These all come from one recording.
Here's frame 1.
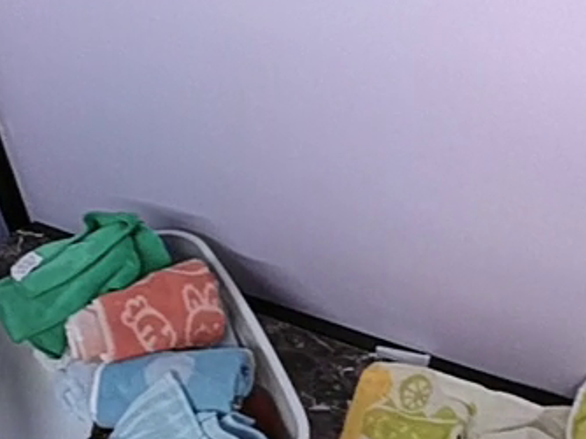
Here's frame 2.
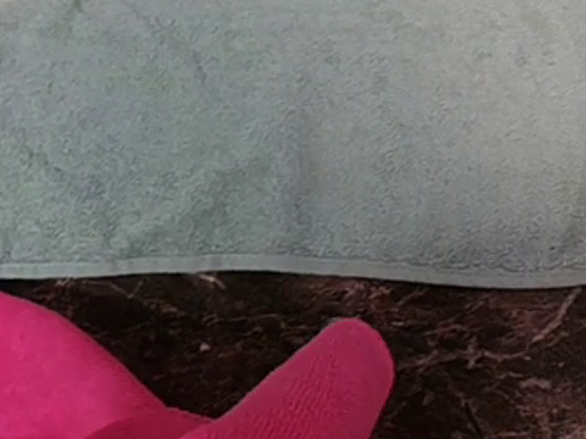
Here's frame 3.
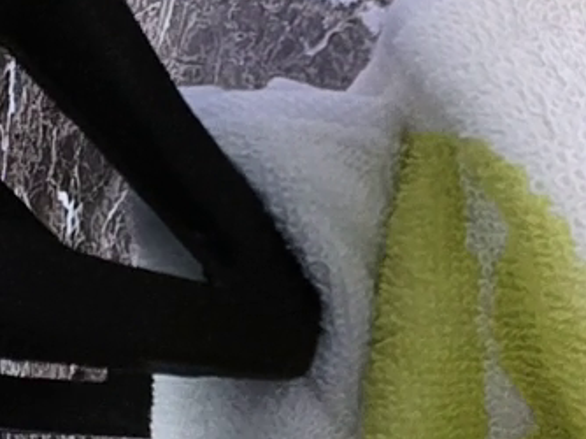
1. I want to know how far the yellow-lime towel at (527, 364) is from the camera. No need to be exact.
In camera coordinates, the yellow-lime towel at (527, 364) has a depth of 0.06 m.
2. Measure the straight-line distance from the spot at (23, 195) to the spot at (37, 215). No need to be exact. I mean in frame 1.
A straight line from the spot at (23, 195) to the spot at (37, 215) would be 0.04 m long.
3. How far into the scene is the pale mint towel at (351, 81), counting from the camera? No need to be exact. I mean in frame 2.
The pale mint towel at (351, 81) appears at a camera distance of 0.27 m.
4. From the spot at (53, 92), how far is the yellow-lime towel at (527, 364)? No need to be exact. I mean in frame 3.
The spot at (53, 92) and the yellow-lime towel at (527, 364) sit about 0.07 m from each other.
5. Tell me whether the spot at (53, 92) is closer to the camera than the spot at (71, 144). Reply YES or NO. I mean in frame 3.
YES
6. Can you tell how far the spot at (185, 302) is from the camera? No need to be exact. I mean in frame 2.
In camera coordinates, the spot at (185, 302) has a depth of 0.24 m.
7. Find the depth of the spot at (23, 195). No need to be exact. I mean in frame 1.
Relative to the camera, the spot at (23, 195) sits at a depth of 0.84 m.
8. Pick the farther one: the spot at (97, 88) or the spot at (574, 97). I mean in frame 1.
Between the spot at (574, 97) and the spot at (97, 88), the one that lies farther from the camera is the spot at (97, 88).
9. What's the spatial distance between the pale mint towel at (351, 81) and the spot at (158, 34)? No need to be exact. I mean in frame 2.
The real-world distance between the pale mint towel at (351, 81) and the spot at (158, 34) is approximately 0.10 m.
